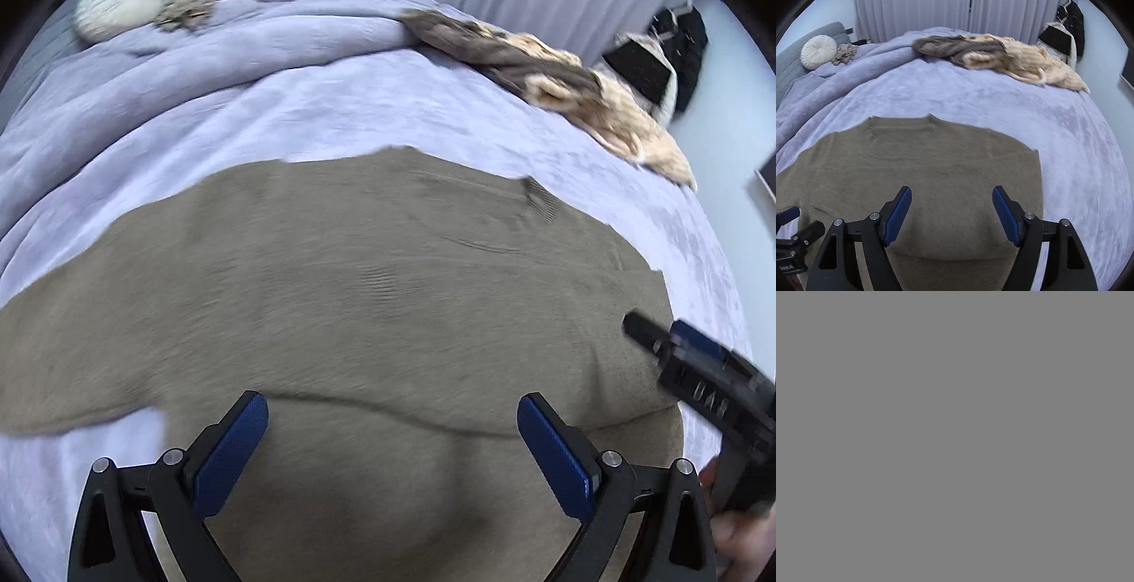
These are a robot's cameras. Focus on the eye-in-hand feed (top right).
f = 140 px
What's nearer the camera in this picture, the lavender bed cover near (1055, 139) or the grey garment near (955, 48)?
(a) the grey garment (b) the lavender bed cover
Answer: (b)
In the actual world, the grey garment near (955, 48) is how far from the cream knit garment near (1029, 60)?
(a) 42.4 centimeters (b) 25.8 centimeters
Answer: (b)
Figure out whether pixel (852, 190) or the cream knit garment near (1029, 60) is nearer the camera.
(a) pixel (852, 190) (b) the cream knit garment near (1029, 60)
Answer: (a)
